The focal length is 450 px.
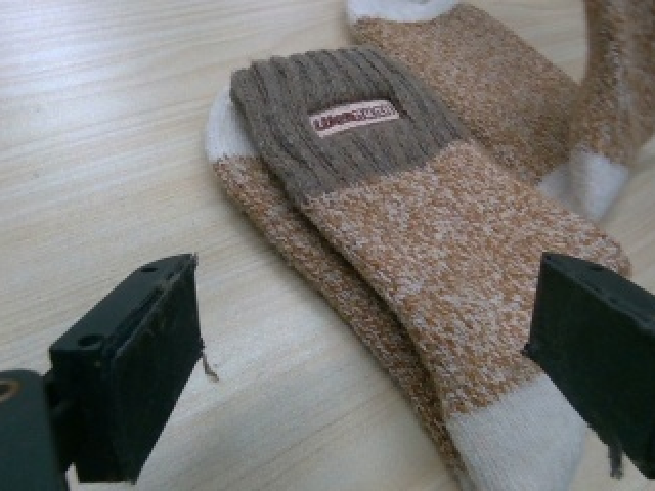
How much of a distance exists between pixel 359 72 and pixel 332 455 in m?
0.14

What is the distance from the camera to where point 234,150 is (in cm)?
17.0

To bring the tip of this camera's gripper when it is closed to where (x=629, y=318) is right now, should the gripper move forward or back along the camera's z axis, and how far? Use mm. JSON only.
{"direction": "back", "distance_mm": 50}

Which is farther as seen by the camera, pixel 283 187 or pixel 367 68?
pixel 367 68

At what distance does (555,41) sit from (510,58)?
7.9 centimetres

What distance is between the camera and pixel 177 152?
183 mm

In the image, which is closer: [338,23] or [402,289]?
[402,289]

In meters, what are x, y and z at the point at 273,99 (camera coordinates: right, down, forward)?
(-0.020, -0.053, 0.162)

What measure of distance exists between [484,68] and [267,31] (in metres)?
0.12

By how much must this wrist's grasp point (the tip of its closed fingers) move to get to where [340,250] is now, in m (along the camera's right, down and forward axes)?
(-0.006, -0.006, 0.030)

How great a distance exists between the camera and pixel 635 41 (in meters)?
0.18

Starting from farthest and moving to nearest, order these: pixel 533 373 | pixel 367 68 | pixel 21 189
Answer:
pixel 367 68 → pixel 21 189 → pixel 533 373

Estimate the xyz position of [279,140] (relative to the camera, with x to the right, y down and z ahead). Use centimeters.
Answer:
(-1.7, -3.7, 15.8)

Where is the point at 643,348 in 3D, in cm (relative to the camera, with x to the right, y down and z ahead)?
(4.3, 1.4, 6.0)

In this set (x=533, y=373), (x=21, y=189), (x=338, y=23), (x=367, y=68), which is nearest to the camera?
(x=533, y=373)

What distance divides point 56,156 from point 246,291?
0.09 meters

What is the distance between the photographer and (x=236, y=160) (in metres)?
0.17

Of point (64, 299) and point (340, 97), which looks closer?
point (64, 299)

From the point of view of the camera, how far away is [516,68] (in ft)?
0.78

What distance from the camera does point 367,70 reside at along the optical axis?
0.18 meters

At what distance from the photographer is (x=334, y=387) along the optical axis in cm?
13.8

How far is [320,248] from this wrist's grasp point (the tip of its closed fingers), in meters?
0.04

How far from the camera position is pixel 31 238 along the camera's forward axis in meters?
0.15

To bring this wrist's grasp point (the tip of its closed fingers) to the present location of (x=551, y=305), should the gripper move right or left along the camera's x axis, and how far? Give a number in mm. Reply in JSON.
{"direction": "right", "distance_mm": 31}

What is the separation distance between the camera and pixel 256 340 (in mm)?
142

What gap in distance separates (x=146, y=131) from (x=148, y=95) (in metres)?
0.02

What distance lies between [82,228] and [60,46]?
11.1 centimetres
